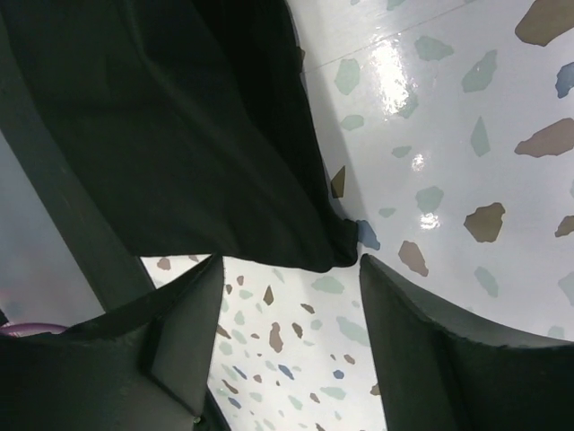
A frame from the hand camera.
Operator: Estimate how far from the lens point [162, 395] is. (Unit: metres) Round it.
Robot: 0.08m.
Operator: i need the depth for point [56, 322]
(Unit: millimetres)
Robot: 503mm.
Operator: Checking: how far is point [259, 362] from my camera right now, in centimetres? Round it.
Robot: 29cm.
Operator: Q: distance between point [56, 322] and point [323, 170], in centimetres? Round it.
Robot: 51cm.
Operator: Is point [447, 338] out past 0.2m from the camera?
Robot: No.
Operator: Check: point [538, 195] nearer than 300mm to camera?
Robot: Yes.
